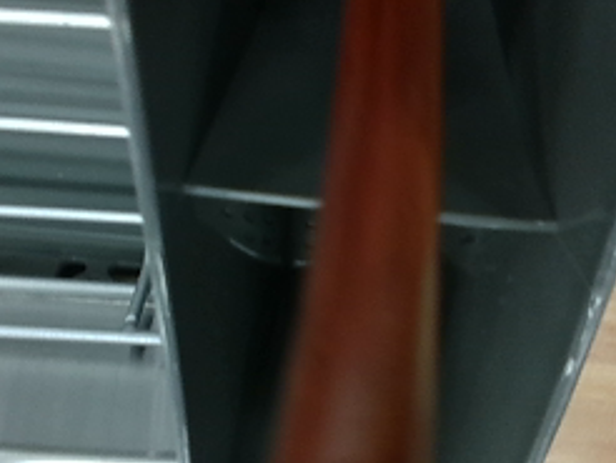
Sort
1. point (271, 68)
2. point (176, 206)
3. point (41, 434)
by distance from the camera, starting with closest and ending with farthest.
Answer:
point (176, 206) < point (271, 68) < point (41, 434)

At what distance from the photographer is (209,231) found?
0.118 meters

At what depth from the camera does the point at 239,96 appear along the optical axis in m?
0.112

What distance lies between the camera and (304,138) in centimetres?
10.6

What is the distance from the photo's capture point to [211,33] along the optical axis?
102mm

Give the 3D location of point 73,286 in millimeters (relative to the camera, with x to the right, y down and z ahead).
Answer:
(-70, 16, 228)

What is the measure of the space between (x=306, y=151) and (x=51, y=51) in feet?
0.435

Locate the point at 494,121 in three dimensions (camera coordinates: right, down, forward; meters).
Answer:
(0.027, -0.016, 0.111)

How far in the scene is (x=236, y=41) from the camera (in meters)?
0.115

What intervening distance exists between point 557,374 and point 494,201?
25 mm

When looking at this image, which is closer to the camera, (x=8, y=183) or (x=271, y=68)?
(x=271, y=68)

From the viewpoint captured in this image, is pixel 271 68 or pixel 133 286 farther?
pixel 133 286

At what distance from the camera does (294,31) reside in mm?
125

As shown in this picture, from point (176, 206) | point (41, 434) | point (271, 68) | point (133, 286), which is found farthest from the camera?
point (133, 286)

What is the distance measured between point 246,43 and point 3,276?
145mm

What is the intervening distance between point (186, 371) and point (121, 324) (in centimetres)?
11.3

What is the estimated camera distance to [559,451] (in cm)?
37.3

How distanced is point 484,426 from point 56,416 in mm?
113

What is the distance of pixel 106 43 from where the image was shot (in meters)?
0.207

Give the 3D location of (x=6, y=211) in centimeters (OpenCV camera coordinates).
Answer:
(-8.8, -0.6, 22.5)

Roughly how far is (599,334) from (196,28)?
27.0cm

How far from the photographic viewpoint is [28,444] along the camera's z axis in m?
0.187

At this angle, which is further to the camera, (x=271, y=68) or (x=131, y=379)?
(x=131, y=379)
